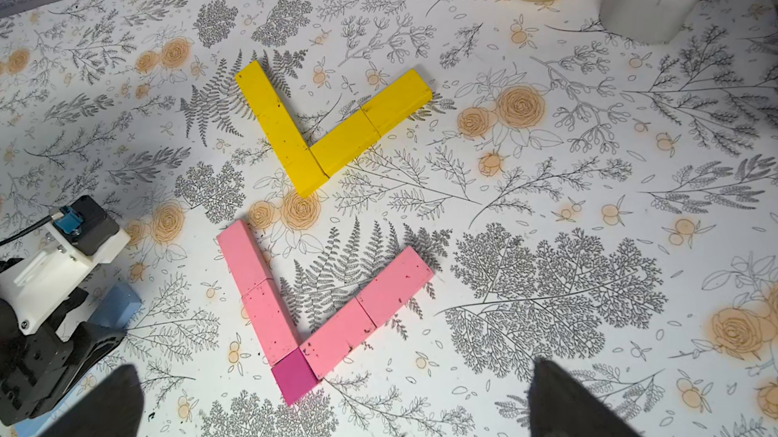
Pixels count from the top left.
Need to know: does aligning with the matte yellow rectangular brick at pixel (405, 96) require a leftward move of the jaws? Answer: no
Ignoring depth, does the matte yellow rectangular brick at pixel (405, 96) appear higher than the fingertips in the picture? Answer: yes
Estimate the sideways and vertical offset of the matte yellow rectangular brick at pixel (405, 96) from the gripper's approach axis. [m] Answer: 0.066 meters to the right, 0.026 meters down
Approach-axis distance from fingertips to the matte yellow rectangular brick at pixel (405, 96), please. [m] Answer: roughly 0.293 meters
